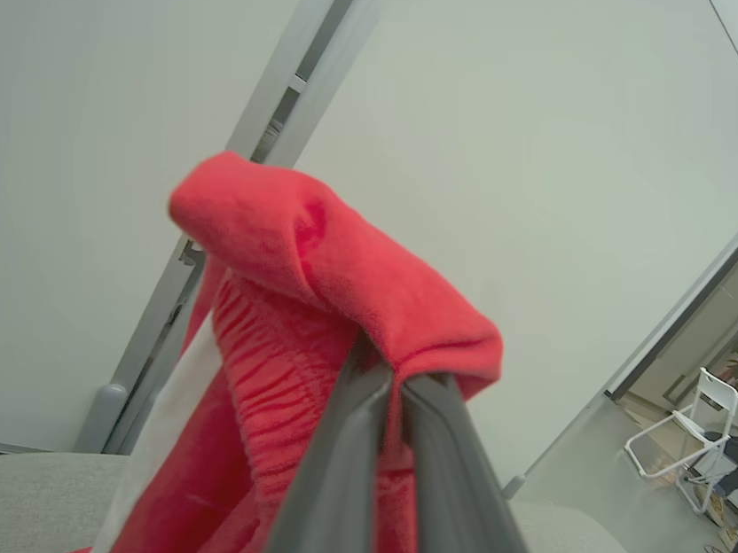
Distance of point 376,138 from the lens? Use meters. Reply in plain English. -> Point 376,138 appears at a camera distance of 0.616 m.
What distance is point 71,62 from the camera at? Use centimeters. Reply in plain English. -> The estimated depth of point 71,62 from the camera is 47.2 cm.
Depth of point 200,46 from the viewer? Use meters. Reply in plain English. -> The distance between the lens and point 200,46 is 0.503 m.
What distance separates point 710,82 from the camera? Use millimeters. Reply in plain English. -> The camera is separated from point 710,82 by 742 mm.
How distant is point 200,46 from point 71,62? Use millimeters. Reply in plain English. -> The distance separating point 71,62 and point 200,46 is roughly 138 mm.
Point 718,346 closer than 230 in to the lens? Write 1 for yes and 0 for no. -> 1
